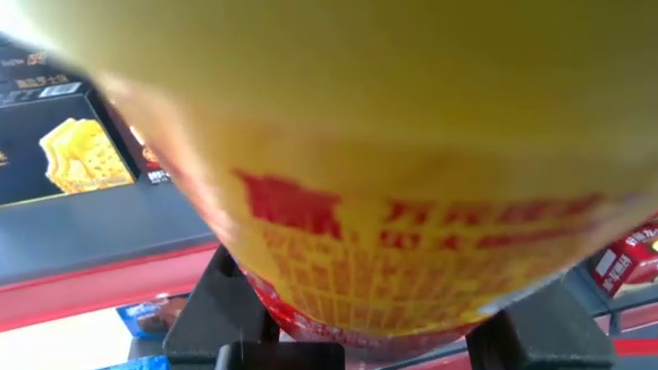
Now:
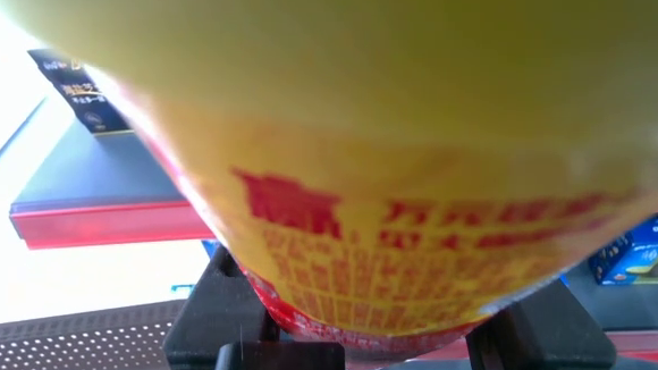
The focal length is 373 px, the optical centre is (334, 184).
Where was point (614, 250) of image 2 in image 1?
hidden
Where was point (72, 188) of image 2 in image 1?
out of view
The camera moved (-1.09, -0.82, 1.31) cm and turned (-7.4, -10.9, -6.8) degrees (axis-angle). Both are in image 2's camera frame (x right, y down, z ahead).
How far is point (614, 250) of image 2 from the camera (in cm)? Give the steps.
In image 1: hidden, so can't triangulate
Depth ≈ 59.4 cm
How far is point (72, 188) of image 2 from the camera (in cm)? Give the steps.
In image 1: out of view, so can't triangulate
Depth ≈ 36.6 cm
